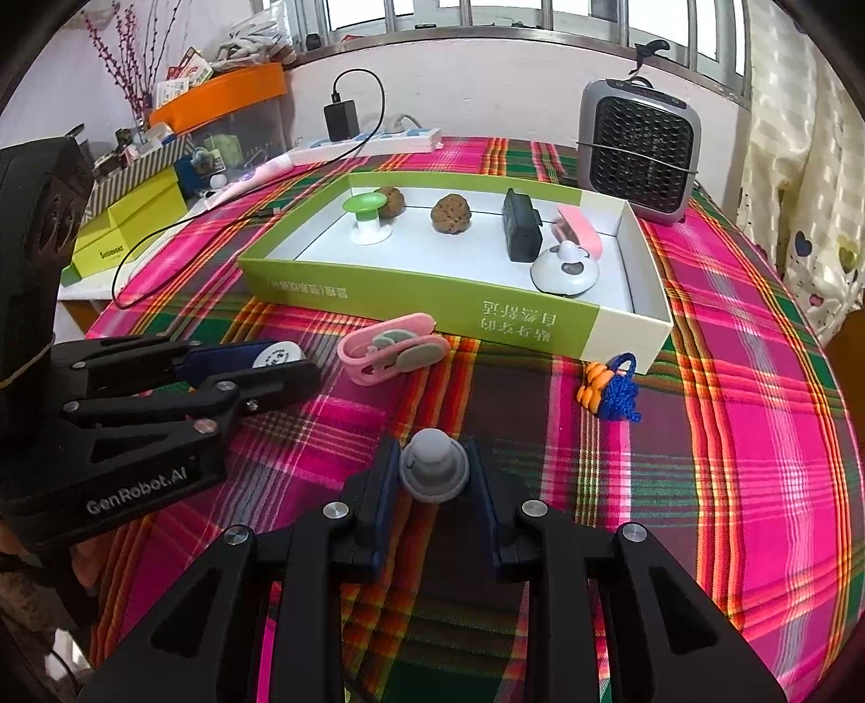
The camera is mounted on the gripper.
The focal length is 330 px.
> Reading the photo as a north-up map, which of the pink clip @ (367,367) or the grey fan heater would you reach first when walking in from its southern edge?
the pink clip
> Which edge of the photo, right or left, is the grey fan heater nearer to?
right
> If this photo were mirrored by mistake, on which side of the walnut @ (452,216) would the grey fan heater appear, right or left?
left
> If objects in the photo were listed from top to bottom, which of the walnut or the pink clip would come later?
the pink clip
